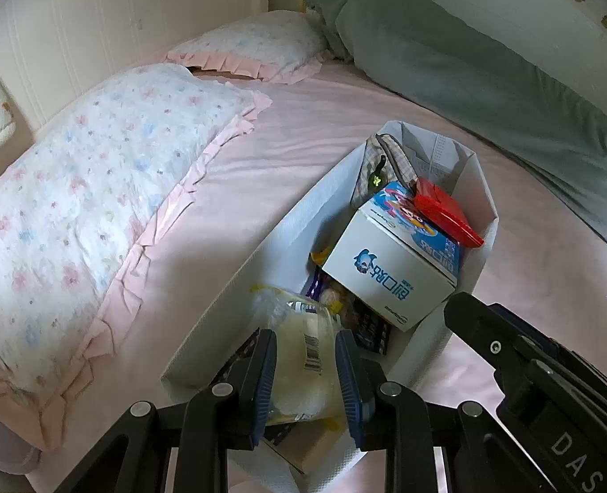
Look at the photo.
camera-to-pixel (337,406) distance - 149 mm.
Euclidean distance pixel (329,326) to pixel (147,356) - 176 mm.
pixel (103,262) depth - 231 mm.
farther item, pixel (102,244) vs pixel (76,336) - Pixel (102,244).
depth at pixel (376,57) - 515 mm.
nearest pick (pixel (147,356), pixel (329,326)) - Pixel (329,326).
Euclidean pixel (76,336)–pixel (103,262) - 83 mm.
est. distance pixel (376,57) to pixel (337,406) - 677 mm.
